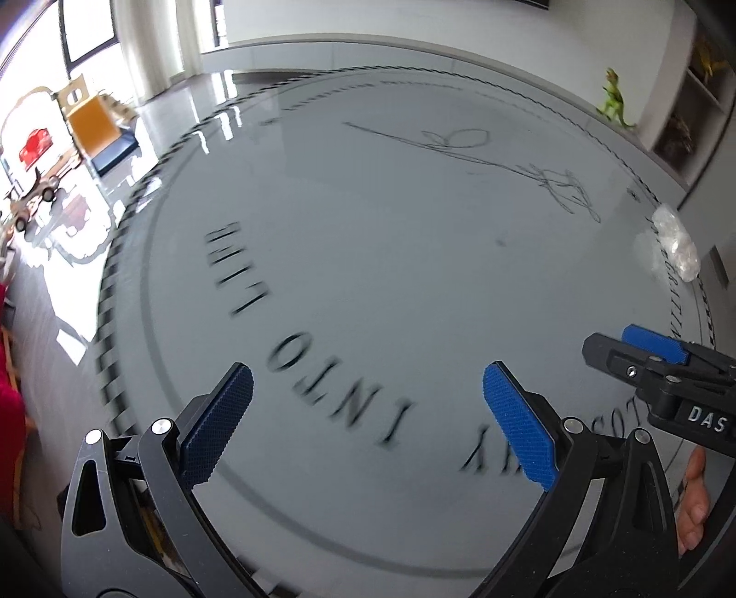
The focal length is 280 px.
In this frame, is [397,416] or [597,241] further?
[597,241]

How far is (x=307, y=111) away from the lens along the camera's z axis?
1.002 ft

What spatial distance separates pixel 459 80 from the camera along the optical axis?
1.448 feet

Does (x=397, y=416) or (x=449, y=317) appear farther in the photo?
(x=449, y=317)

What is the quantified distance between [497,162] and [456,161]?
2.09 inches

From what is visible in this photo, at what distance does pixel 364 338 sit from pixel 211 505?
0.124 metres

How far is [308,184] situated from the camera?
0.218m

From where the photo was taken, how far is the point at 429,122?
0.299 meters

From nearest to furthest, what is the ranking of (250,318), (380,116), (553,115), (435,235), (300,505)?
1. (300,505)
2. (250,318)
3. (435,235)
4. (380,116)
5. (553,115)

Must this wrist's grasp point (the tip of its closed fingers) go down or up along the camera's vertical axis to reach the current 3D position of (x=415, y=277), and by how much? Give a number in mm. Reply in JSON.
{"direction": "up", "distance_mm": 45}

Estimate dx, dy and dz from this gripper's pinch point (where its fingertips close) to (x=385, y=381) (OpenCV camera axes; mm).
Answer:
(8, 9, 8)

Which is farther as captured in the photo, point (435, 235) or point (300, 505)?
point (435, 235)

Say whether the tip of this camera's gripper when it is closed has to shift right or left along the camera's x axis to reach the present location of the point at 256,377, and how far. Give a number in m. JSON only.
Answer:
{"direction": "left", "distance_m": 0.059}

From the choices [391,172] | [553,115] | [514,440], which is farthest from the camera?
[553,115]

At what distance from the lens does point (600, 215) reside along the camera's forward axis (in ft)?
0.772

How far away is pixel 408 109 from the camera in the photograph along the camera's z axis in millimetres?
320

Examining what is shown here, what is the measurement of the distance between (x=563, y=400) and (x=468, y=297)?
0.089m

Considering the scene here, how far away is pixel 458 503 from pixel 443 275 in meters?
0.132

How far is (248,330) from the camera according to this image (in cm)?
14.9

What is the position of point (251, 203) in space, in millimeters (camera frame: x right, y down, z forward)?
(-95, -72, 205)

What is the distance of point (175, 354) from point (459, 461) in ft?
0.544

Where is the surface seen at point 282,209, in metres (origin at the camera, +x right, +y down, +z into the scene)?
(-0.066, -0.064, 0.201)

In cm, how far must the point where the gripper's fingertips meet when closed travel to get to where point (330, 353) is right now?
2.6

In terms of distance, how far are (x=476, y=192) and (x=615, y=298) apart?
15.6 cm

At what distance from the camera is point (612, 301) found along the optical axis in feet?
0.566

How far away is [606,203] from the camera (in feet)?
0.833

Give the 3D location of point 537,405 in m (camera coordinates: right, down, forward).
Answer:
(0.052, 0.035, 0.073)
